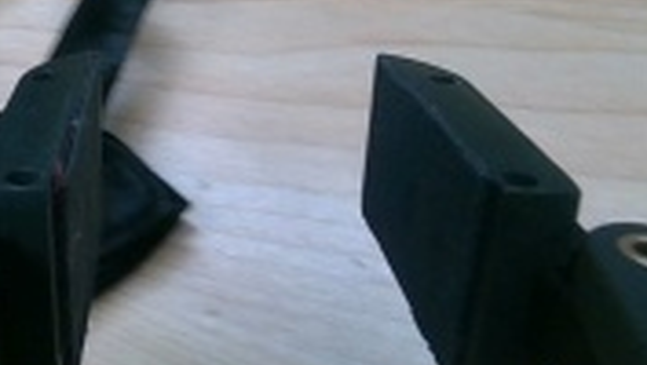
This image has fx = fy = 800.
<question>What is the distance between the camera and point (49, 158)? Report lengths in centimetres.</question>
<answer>7.6 cm</answer>
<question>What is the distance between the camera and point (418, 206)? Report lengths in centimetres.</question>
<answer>9.5 cm</answer>
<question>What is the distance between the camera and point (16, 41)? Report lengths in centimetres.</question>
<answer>17.6 cm</answer>
